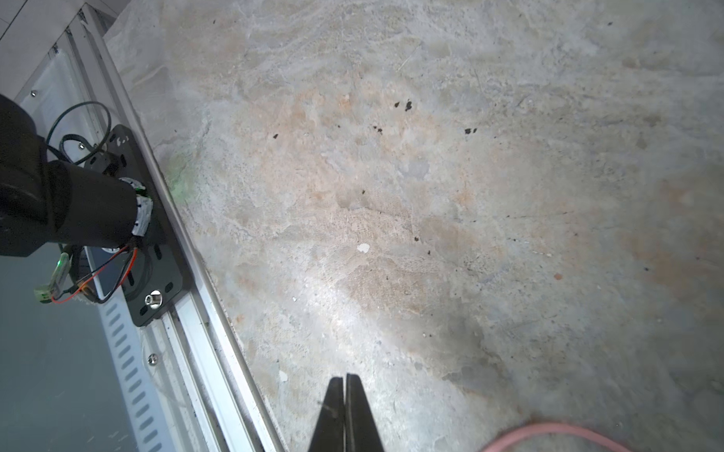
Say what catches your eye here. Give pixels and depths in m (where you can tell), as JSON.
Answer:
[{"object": "cable", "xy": [550, 429]}, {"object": "stone floor", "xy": [404, 105], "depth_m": 0.202}]

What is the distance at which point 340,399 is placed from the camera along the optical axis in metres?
0.076

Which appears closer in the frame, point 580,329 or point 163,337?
point 580,329

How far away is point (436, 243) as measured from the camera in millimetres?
179

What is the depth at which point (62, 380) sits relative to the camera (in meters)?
0.245

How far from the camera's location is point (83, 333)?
24.8 cm

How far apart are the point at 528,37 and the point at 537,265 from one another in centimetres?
13.9

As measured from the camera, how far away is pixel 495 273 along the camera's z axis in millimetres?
168

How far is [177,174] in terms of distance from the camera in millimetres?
255

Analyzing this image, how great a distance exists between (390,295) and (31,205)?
0.224 metres

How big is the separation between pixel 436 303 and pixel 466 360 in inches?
1.41

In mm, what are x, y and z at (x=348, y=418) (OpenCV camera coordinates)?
(-4, 50, 69)

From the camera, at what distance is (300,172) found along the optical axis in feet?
0.712

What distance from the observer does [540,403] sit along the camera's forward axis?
150mm

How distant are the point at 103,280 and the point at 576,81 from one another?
424mm

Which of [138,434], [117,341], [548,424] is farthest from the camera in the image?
[117,341]

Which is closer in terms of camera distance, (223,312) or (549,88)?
(549,88)

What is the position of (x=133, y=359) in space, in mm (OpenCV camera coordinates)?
(-217, 118, 226)
